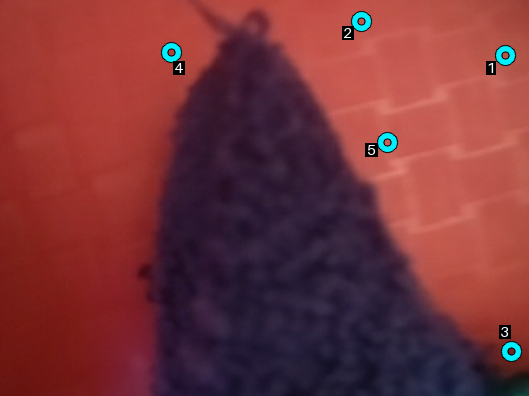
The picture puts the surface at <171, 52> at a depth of seven centimetres.
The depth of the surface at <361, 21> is seven centimetres.
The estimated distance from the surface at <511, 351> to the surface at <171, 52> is six centimetres.
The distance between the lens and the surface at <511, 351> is seven centimetres.
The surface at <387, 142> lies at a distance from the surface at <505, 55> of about two centimetres.
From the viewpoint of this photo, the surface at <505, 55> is seven centimetres away.
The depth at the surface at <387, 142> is seven centimetres.
